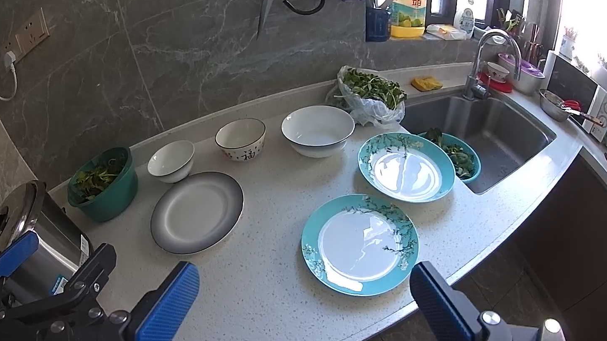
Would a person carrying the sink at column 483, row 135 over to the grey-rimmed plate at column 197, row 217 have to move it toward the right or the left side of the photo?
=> left
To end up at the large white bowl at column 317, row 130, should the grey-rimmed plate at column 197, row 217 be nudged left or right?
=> right
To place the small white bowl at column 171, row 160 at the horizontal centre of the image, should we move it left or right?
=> right
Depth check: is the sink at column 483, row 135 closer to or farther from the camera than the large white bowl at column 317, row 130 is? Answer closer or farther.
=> farther
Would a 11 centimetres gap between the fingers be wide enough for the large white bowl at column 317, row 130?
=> nope
